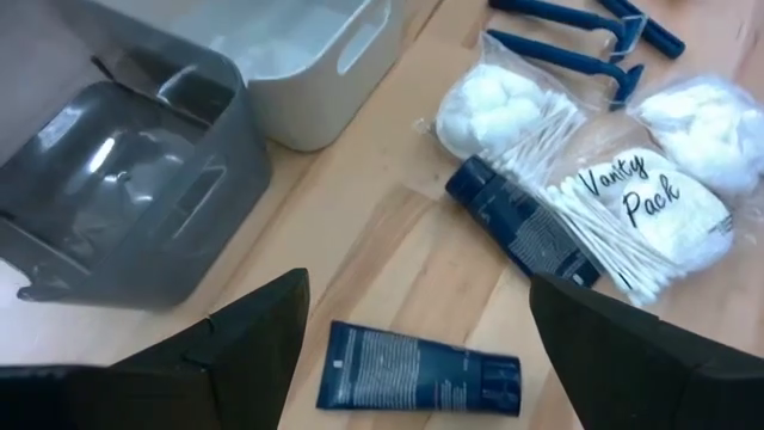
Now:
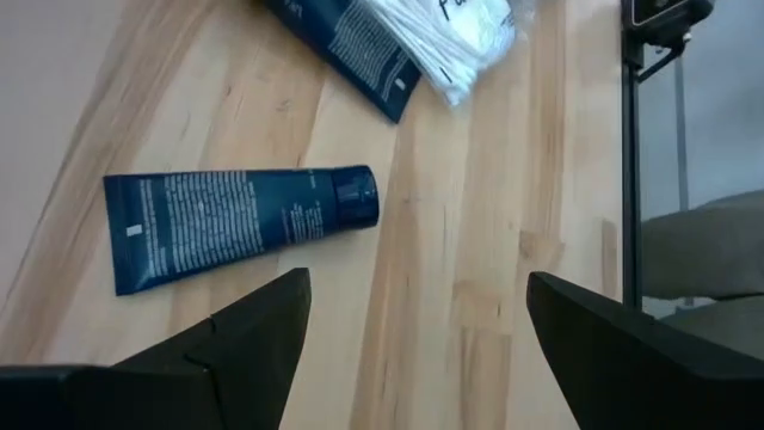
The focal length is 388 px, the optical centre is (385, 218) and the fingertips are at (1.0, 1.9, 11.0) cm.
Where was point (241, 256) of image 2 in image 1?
[398, 407]
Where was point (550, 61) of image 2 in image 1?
out of view
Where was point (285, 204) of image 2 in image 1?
[439, 377]
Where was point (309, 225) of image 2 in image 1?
[454, 400]
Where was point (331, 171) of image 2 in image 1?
[483, 357]
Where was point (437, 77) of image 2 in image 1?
[617, 280]
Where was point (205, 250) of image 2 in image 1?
[375, 394]
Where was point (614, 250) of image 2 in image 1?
out of view
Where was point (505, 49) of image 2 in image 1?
[719, 254]
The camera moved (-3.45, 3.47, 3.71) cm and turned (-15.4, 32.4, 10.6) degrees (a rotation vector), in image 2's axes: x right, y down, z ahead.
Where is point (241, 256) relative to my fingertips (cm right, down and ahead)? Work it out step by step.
Same point in image 1: (398, 407)
Lens distortion: small
With the camera's turn undone = (398, 407) rotated by (15.4, -32.4, -10.6) degrees = (196, 319)
Disparity in y = 319 − 256 = 63 px
Pixels from centre = 319 − 218 = 101 px
Depth = (focal length × move down − pixels from centre × move ahead) / disparity = (388 × 3.47 − 101 × 3.71) / 63 = (1346.36 − 374.71) / 63 = 971.65 / 63 = 15.4 cm
Right of the camera = (x − centre x) × depth / focal length = (241 − 385) × 15.4 / 388 = -5.7 cm
Down from the camera = (y − centre y) × depth / focal length = (256 − 218) × 15.4 / 388 = 1.5 cm
Offset = (right, down, depth) − fingertips = (-5.7, 1.5, 15.4) − (1.0, 1.9, 11.0) = (-6.7, -0.4, 4.4) cm
Would closing now pinch that exact spot? no
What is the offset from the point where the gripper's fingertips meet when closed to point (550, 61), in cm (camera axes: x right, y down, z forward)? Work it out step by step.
Same point in image 1: out of view, so can't triangulate
Estimated depth ≈ 27.4 cm
Right of the camera ≈ 11.8 cm
Down from the camera ≈ -11.2 cm
Offset = (right, down, depth) − fingertips = (11.8, -11.2, 27.4) − (1.0, 1.9, 11.0) = (10.8, -13.1, 16.4) cm
Would closing now pinch that exact spot? no
